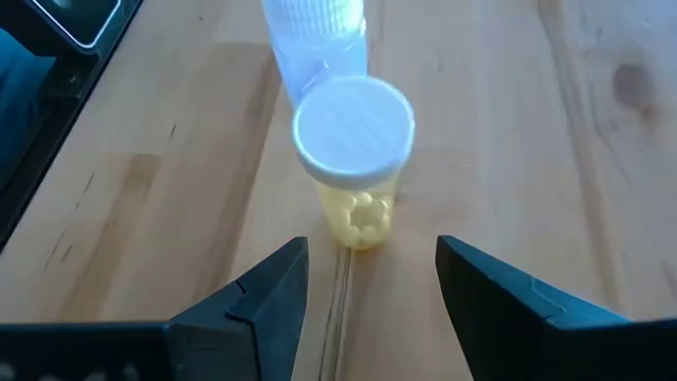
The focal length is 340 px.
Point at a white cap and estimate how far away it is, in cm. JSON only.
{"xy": [353, 125], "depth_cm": 7.4}
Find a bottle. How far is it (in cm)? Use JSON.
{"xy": [315, 26], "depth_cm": 10.4}
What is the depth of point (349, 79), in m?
0.079
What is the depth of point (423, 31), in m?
0.172
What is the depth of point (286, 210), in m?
0.135
